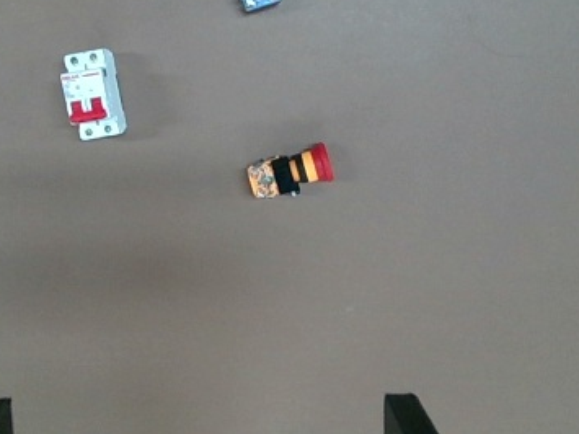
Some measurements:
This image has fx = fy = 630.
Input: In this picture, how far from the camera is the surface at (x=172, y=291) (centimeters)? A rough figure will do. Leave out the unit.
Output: 64
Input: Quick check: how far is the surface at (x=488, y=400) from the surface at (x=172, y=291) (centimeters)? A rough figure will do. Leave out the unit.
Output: 35
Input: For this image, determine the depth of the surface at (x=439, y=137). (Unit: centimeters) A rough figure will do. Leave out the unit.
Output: 62
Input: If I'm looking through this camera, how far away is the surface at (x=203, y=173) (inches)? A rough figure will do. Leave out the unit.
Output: 24
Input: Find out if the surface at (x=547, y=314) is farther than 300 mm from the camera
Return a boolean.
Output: True
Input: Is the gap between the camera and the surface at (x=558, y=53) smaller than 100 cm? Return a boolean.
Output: True
